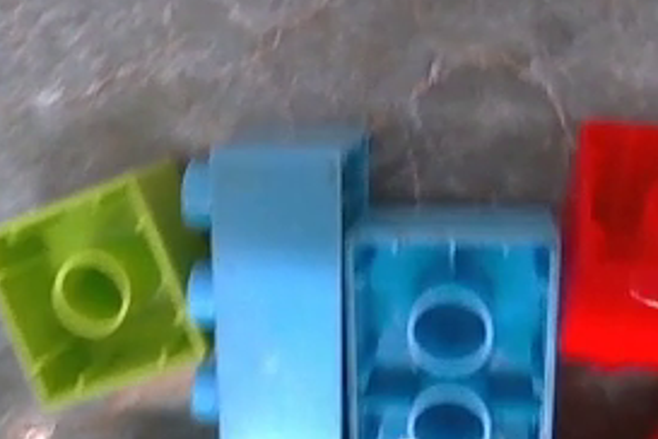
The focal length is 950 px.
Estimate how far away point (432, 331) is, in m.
0.15
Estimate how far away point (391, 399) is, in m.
0.15
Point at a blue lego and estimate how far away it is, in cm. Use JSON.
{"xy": [451, 288], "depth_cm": 14.1}
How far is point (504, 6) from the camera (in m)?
0.15
